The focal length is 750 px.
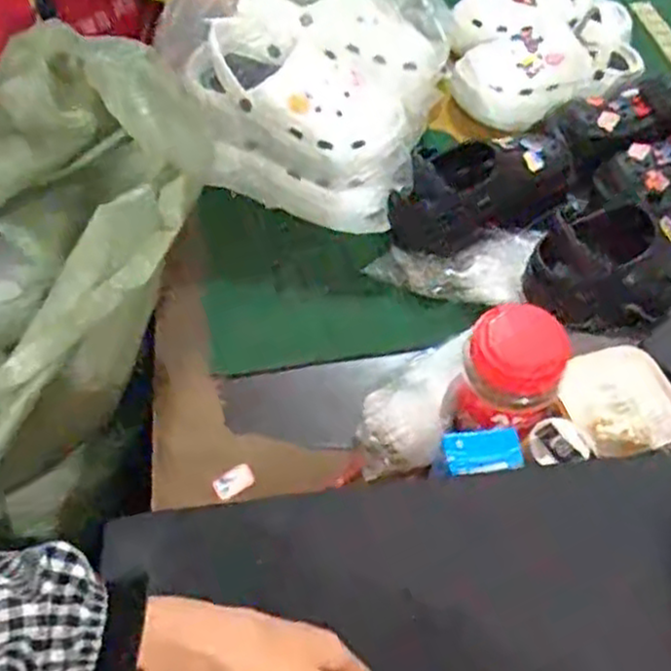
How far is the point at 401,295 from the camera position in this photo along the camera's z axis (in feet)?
2.823

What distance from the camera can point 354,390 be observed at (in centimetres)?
76.7

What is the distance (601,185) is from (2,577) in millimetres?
756

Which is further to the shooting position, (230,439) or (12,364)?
(230,439)

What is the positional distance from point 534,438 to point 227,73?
1.596ft

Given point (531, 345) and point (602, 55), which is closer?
point (531, 345)

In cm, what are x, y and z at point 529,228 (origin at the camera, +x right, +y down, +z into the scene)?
(22.2, -12.3, 84.5)

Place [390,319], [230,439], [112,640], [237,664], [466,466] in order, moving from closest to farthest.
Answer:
[237,664] < [112,640] < [466,466] < [230,439] < [390,319]

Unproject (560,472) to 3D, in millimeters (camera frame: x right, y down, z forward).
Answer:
(188, 114, 625)

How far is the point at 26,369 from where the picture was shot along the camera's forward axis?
1.980ft

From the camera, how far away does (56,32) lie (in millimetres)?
698

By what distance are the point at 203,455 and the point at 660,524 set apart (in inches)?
16.87

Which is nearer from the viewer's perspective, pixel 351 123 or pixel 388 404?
pixel 388 404

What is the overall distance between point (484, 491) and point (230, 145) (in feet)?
1.549

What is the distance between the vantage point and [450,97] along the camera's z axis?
0.991 metres

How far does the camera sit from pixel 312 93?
0.794m

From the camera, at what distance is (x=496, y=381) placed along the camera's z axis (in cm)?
66.7

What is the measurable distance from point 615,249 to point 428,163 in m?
0.223

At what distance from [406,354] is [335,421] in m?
0.110

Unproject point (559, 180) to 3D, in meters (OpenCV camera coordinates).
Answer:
(0.273, -0.188, 0.893)

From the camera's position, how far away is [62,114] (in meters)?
0.754

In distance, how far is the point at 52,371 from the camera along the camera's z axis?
1.988 ft

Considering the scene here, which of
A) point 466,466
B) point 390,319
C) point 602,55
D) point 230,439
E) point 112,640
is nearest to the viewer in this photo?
point 112,640
